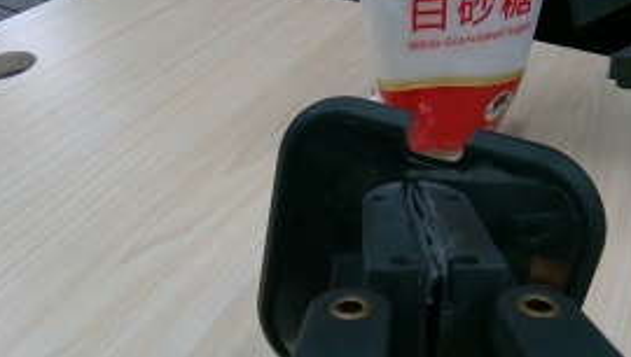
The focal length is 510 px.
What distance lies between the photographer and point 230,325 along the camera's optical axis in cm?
25.4

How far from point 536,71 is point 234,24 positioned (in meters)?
0.284

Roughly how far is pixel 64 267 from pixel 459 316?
0.268 m

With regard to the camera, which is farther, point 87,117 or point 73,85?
point 73,85

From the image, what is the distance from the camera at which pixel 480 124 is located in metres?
0.309

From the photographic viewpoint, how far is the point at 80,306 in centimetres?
27.0

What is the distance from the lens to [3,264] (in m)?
0.296

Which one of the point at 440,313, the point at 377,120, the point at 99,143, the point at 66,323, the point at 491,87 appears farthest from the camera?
the point at 99,143

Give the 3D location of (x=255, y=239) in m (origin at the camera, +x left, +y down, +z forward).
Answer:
(0.033, 0.035, 0.295)

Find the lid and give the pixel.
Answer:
(545, 206)

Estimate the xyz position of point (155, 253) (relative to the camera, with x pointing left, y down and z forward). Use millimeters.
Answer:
(89, 42, 293)

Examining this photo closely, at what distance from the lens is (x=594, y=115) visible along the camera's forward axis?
0.353 metres

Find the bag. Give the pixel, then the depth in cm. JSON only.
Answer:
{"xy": [454, 15], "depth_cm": 25.7}

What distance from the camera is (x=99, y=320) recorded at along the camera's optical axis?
263mm

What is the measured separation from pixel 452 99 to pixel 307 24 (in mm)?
244

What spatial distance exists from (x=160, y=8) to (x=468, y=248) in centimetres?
53.3

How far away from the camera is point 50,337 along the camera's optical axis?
25.8 cm

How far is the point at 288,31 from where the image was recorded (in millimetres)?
485

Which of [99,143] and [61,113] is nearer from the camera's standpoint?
[99,143]
